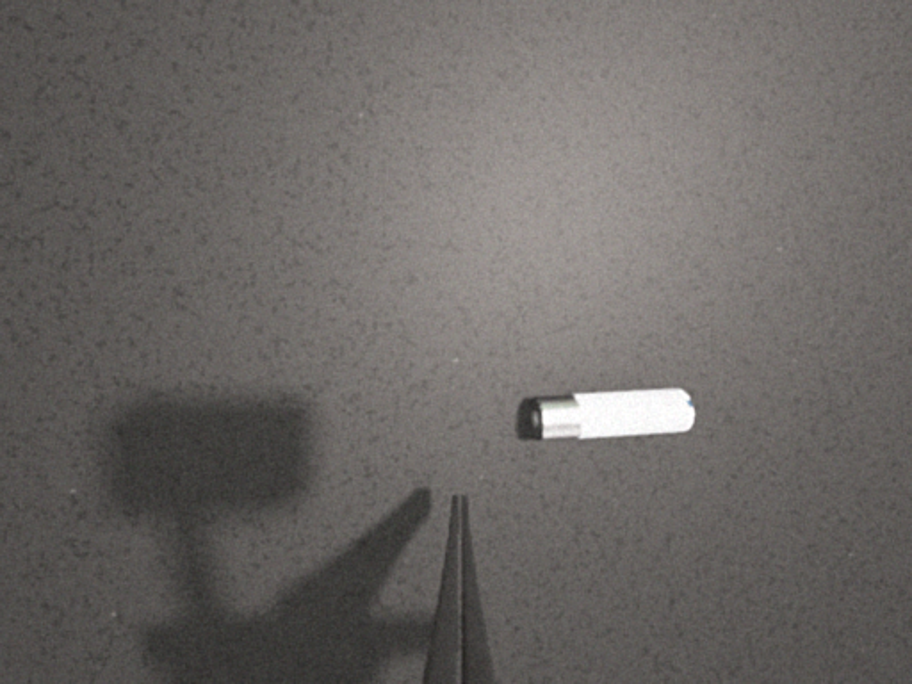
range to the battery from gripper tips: 7.0 cm
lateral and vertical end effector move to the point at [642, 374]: 8.3 cm to the right / 3.2 cm up
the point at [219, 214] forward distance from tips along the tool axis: 4.2 cm
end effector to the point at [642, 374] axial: 4.9 cm
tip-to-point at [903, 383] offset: 22.1 cm to the right / 2.1 cm up / 6.5 cm forward
